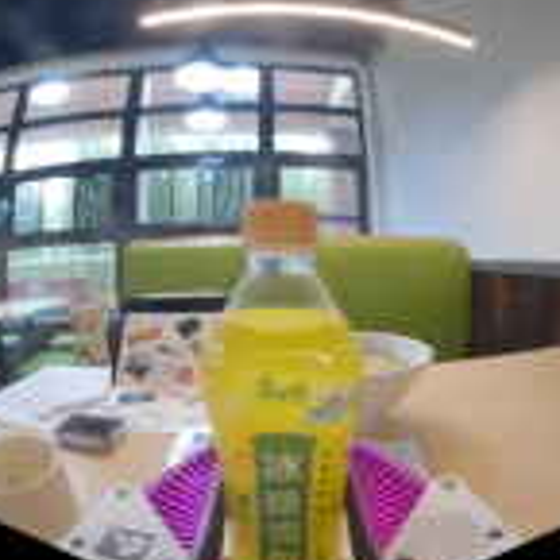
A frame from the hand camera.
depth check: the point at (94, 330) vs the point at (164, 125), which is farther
the point at (164, 125)
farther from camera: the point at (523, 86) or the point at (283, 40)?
the point at (283, 40)
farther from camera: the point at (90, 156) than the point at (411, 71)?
yep
